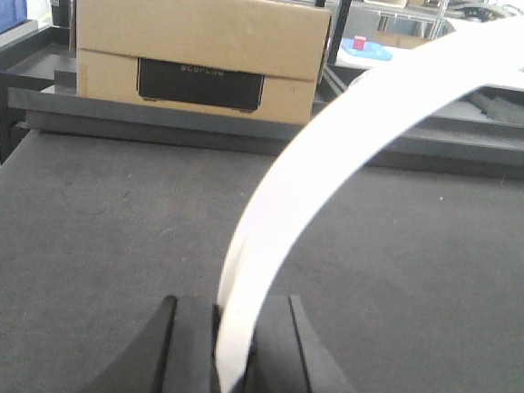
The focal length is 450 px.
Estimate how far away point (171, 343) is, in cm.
8.9
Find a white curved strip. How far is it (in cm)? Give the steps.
Position in the image: (325, 154)
Edges: (220, 308), (499, 20)
Size in pixels = sqrt((499 - 220)^2 + (308 - 20)^2) = 401 px
Real size: about 8.5 cm
Distance = focal length * real size / size in pixels = 450 * 8.5 / 401 = 9.5 cm
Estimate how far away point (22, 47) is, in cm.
150.5
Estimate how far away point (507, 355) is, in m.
0.54
